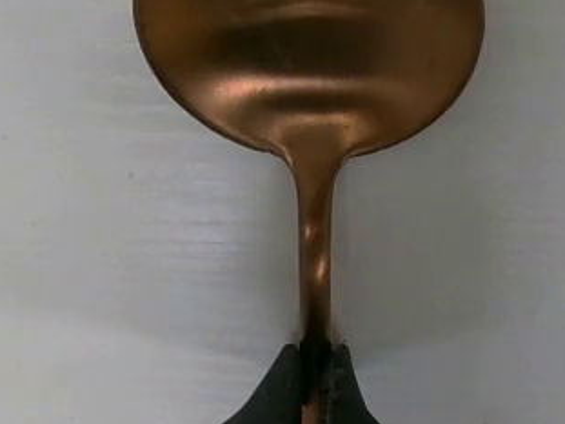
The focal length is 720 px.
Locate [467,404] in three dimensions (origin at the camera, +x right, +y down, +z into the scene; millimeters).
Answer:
(40, 42, 149)

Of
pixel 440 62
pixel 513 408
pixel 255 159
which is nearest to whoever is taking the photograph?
pixel 440 62

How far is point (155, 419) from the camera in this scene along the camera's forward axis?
163mm

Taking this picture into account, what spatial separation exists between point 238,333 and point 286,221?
29mm

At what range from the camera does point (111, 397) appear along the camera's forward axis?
0.530 ft

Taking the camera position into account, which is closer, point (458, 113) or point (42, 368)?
point (458, 113)

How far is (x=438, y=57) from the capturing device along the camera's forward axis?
107mm

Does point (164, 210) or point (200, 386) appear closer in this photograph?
point (164, 210)

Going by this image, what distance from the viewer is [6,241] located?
0.144 meters

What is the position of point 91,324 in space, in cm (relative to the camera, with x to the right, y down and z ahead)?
(-4.0, 2.4, 15.2)

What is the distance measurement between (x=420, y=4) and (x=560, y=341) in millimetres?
74

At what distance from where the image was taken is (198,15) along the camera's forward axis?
0.107m

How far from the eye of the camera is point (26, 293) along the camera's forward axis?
0.491 feet

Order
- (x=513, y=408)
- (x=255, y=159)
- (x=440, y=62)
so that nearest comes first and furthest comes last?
(x=440, y=62) < (x=255, y=159) < (x=513, y=408)

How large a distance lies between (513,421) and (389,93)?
0.271 feet

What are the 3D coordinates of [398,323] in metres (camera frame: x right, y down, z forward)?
(0.023, 0.022, 0.141)

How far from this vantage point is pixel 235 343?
0.488 ft

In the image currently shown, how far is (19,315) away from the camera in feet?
0.502

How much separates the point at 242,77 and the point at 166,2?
0.015m

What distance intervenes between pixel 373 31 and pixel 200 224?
0.050 meters

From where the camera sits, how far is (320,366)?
0.439 ft

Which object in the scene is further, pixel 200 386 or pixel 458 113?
pixel 200 386
